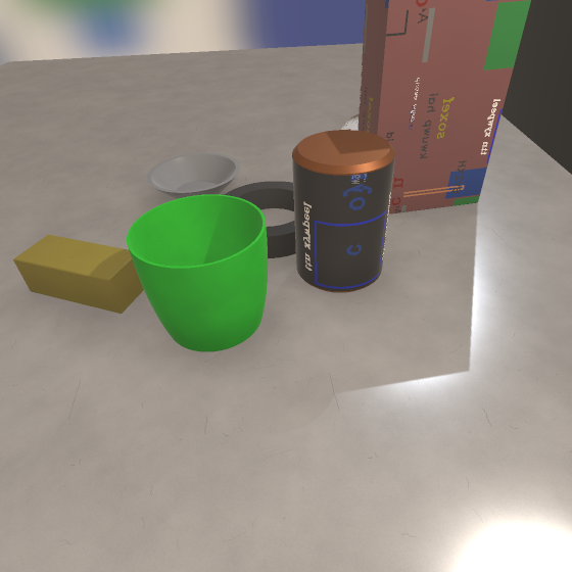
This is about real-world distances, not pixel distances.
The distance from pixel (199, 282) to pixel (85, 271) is 12.7 cm.
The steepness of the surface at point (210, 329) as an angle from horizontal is 82°.
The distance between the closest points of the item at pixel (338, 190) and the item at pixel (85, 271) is 12.8 cm.
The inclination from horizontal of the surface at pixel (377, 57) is 90°.
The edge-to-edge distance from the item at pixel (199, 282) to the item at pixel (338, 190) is 3.4 cm.
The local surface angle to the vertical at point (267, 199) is 0°.
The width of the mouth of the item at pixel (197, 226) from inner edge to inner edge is 8.8 cm.
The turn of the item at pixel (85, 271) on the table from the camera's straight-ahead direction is 68°.
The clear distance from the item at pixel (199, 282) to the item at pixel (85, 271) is 3.0 cm.
